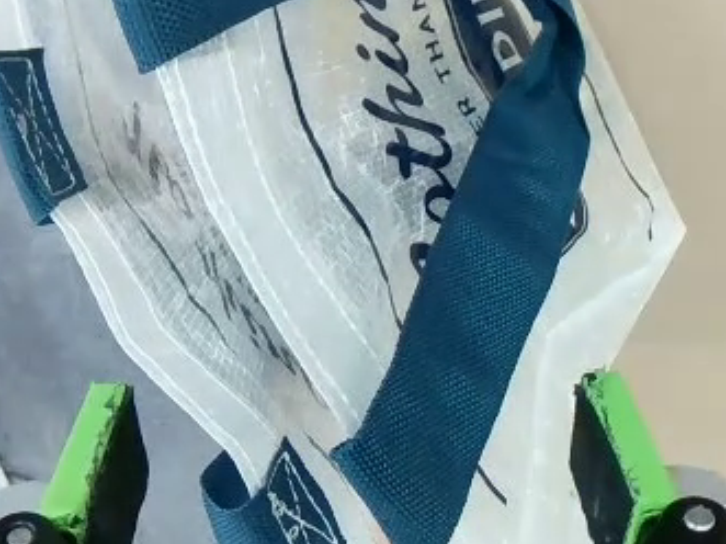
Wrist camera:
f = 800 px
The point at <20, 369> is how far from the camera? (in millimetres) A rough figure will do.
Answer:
1872
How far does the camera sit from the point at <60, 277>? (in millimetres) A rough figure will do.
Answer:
1732
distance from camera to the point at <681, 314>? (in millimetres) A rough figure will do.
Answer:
423
